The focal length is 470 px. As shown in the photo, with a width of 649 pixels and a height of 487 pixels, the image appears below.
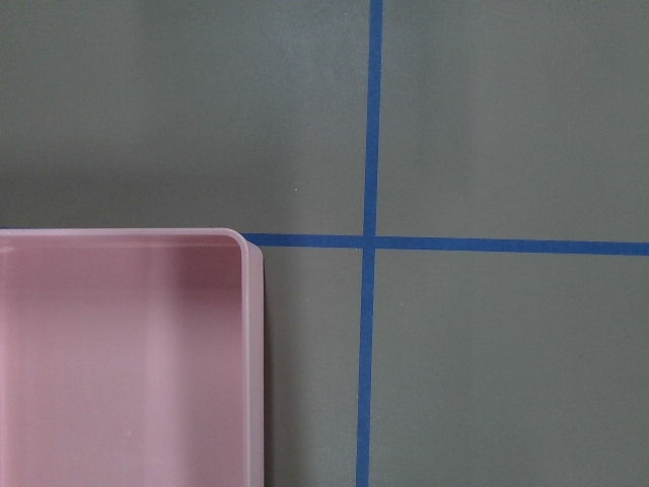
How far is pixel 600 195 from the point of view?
373 millimetres

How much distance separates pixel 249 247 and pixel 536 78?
268 millimetres

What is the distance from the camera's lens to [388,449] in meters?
0.380

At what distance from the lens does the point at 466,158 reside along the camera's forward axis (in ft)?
1.239

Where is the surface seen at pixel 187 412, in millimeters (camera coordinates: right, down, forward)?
(-113, 139, 384)

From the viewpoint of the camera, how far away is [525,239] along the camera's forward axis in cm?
37.6

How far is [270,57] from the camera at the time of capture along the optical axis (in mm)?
384

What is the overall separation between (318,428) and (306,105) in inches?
10.41

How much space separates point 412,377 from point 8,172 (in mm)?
376

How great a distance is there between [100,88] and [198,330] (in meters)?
0.216

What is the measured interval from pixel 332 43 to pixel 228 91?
0.093m

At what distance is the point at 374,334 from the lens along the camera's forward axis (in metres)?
0.381

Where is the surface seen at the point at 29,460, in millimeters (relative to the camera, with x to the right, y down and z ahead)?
(-247, 182, 389)

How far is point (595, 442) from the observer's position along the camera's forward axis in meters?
0.374

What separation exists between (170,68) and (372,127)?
17.4cm

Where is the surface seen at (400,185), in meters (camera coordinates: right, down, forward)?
(0.060, -0.046, 0.380)

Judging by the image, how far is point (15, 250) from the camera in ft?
1.277

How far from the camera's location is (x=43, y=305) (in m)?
0.389
